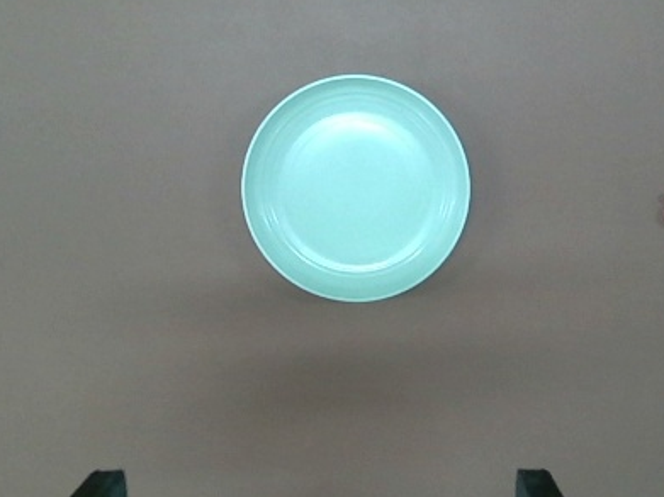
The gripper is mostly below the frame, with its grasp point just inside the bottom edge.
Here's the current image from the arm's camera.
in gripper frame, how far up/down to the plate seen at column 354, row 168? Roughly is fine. It's 9 cm up in the gripper's frame.
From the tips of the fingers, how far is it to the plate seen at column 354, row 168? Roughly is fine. Close to 44 cm.
